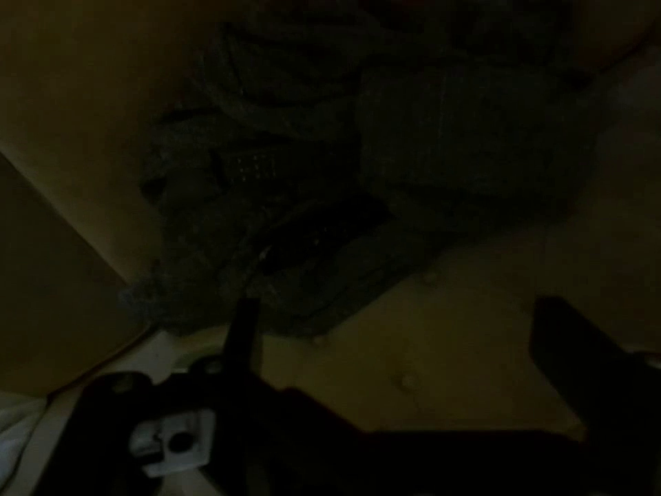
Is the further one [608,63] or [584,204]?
[608,63]

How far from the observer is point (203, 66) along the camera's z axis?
489mm

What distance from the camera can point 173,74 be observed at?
0.56 meters

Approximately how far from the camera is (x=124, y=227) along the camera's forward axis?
673 millimetres

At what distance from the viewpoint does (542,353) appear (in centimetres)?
16.2

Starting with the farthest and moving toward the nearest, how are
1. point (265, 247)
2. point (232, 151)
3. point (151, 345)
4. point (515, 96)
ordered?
point (151, 345), point (265, 247), point (232, 151), point (515, 96)

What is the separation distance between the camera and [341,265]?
1.985 ft

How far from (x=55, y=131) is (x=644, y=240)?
67.1 centimetres

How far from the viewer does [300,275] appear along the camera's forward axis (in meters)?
0.61

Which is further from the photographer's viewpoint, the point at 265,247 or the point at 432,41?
the point at 265,247

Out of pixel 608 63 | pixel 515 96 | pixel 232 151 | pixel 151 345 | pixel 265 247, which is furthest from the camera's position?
pixel 151 345

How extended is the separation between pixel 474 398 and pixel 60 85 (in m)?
0.57

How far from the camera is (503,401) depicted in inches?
20.17

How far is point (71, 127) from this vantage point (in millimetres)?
592

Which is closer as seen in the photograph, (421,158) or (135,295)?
(421,158)

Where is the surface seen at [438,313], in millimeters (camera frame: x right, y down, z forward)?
(123, 75, 588)

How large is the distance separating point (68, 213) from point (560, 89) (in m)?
0.60

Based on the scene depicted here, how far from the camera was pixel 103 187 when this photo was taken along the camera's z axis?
63.6 cm

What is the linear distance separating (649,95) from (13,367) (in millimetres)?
934

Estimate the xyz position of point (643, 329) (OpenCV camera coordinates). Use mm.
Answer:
(297, 78, 496)

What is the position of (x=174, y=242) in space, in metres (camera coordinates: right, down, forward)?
(-0.183, -0.006, 0.582)

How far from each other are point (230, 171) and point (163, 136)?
0.08 m

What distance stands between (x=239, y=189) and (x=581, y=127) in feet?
1.16
